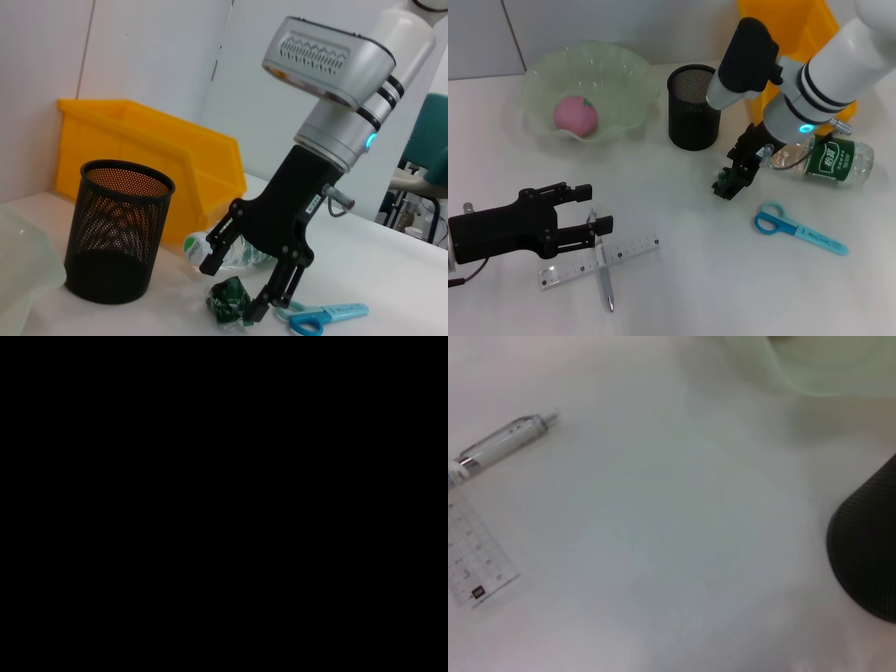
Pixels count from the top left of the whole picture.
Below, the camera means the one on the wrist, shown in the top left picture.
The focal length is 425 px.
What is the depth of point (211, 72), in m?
0.875
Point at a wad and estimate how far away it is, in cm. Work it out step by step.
Pixel: (230, 302)
Endpoints: (215, 315), (249, 296)
Size in pixels = sqrt((249 - 215)^2 + (315 - 296)^2) = 39 px
Real size: about 3.5 cm
Distance = focal length * real size / size in pixels = 425 * 3.5 / 39 = 38.1 cm
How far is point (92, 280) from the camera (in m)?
0.362
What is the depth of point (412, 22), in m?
0.364
